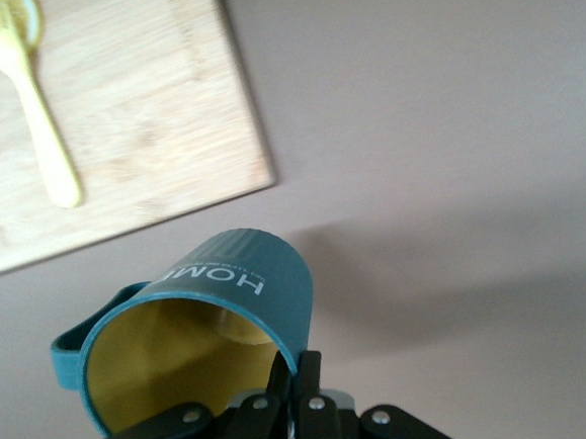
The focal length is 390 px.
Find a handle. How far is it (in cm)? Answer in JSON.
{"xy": [57, 170], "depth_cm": 30.6}
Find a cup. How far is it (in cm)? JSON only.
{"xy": [196, 334], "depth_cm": 22.0}
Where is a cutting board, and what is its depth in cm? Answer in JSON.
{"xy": [143, 84], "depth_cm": 29.4}
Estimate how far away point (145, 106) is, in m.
0.296
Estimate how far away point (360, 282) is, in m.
0.306
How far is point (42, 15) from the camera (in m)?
0.293
